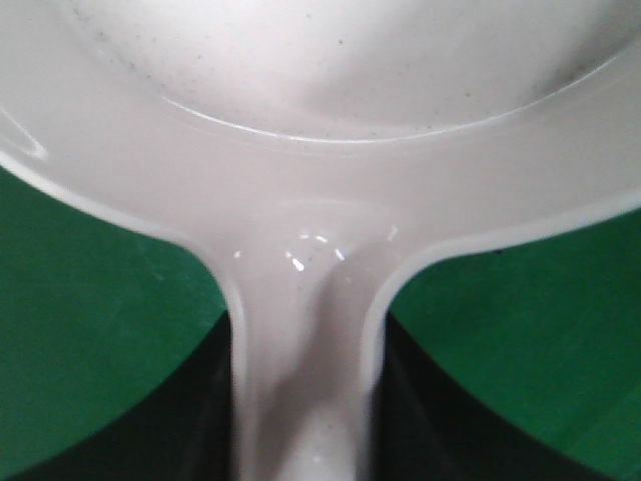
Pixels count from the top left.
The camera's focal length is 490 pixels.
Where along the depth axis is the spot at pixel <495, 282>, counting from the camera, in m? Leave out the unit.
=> 0.186
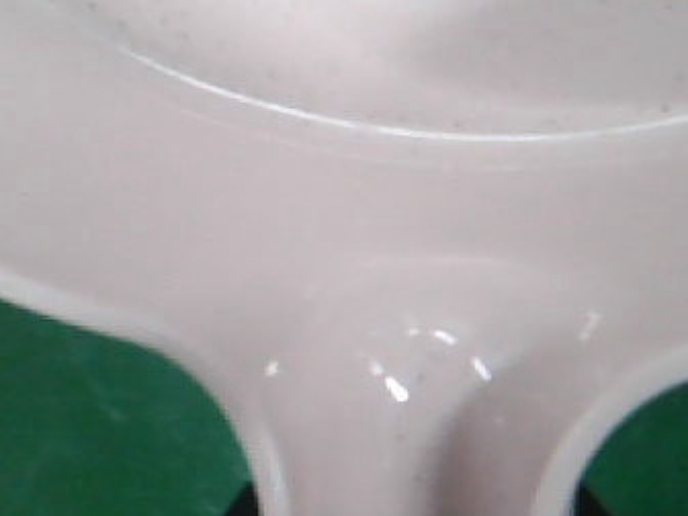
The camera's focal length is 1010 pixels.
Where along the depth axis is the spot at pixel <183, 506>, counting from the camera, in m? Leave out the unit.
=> 0.208
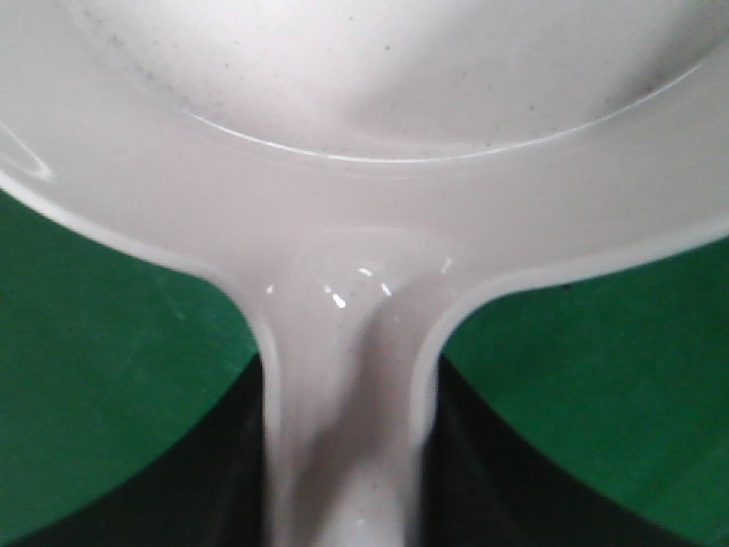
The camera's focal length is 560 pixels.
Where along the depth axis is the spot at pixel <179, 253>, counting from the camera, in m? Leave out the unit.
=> 0.105
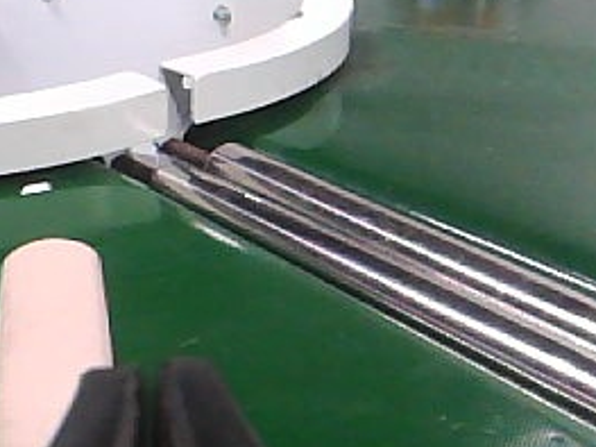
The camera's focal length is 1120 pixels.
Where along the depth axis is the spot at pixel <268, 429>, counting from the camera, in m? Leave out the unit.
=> 0.422
